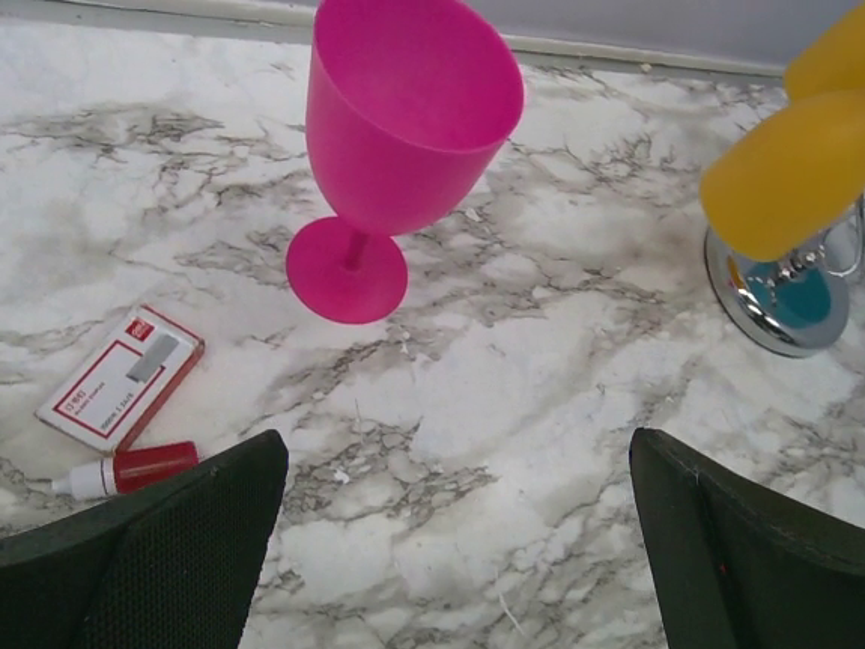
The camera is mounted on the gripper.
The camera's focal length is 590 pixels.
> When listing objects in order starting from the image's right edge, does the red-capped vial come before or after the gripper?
after
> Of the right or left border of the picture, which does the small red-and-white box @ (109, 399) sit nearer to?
left
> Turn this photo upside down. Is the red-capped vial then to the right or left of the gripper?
right
